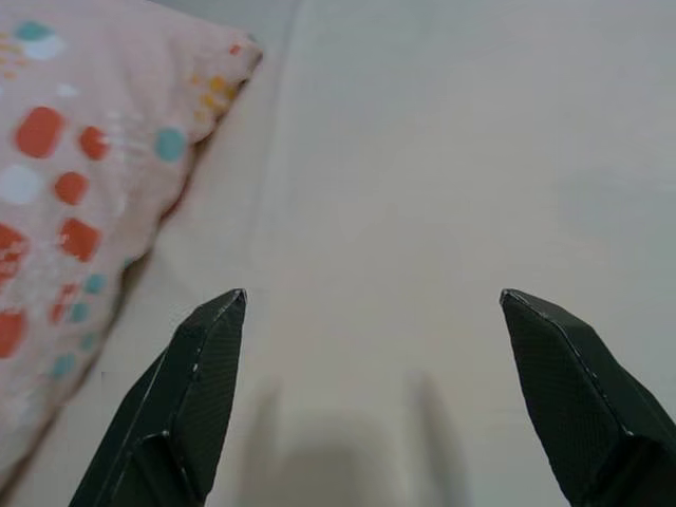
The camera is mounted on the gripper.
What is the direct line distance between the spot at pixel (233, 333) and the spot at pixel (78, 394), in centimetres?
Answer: They're about 23.6 centimetres apart.
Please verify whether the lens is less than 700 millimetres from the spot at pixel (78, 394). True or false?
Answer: True
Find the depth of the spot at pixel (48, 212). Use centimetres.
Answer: Approximately 27.3 centimetres.
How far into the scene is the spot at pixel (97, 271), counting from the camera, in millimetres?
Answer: It's about 296 millimetres away.
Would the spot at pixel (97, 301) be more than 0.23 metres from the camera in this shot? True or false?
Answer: True
